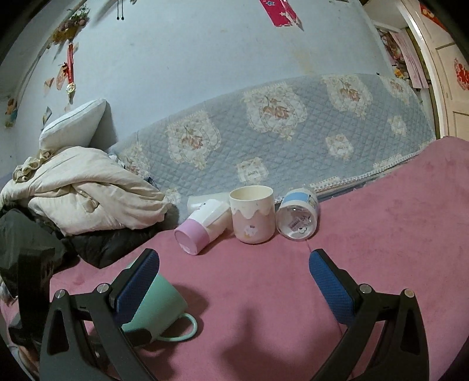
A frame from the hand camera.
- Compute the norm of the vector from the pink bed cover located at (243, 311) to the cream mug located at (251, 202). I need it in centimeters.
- Somewhere around 17 centimeters.
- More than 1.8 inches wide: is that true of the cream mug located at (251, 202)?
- yes
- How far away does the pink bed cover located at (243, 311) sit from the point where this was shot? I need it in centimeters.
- The depth is 19 centimeters.
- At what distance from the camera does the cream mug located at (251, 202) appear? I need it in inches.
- It's 12 inches away.
